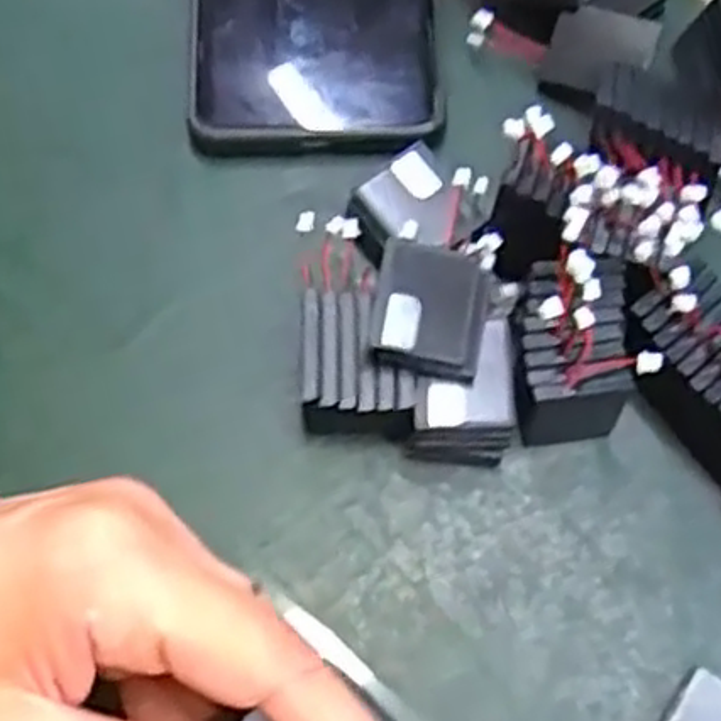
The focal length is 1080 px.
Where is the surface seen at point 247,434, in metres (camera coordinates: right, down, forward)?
(-0.030, 0.020, 0.296)

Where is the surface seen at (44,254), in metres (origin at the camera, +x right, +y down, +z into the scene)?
(-0.091, -0.031, 0.319)

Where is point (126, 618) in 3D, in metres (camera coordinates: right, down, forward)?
(-0.043, 0.048, 0.205)

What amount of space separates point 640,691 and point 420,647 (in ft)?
0.187

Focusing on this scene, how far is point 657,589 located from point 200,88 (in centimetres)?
19.2

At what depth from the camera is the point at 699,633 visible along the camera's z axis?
10.94 inches

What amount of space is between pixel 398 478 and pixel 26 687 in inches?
4.42

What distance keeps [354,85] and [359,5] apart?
2.6cm

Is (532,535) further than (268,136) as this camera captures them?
No

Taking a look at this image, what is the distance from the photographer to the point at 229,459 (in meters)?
0.293

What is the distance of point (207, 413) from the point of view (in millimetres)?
299

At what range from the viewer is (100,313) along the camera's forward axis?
1.027 feet

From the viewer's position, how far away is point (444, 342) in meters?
0.270

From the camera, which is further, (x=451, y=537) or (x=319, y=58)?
(x=319, y=58)

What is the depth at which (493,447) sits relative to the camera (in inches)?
11.13

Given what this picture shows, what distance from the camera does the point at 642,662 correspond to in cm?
27.5

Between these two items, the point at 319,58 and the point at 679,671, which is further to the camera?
the point at 319,58

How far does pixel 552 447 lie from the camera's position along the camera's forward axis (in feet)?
0.968

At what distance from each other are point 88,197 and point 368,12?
10.1 centimetres

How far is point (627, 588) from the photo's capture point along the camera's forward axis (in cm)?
28.1

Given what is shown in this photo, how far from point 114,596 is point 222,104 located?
16.3 centimetres
